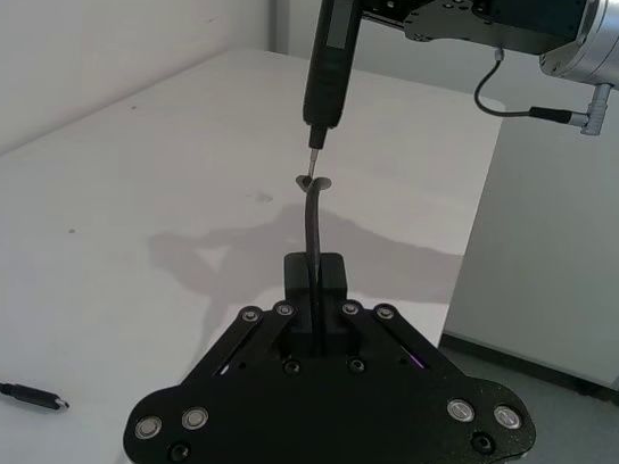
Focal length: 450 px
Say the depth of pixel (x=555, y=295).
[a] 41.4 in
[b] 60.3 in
a
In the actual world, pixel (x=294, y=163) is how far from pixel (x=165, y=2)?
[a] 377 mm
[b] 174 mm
a
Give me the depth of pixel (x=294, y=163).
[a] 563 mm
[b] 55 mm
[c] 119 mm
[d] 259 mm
a
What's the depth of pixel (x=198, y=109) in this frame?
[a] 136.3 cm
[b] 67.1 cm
b
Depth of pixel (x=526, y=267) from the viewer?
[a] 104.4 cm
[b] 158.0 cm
a
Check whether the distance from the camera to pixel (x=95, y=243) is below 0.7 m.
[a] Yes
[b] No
a
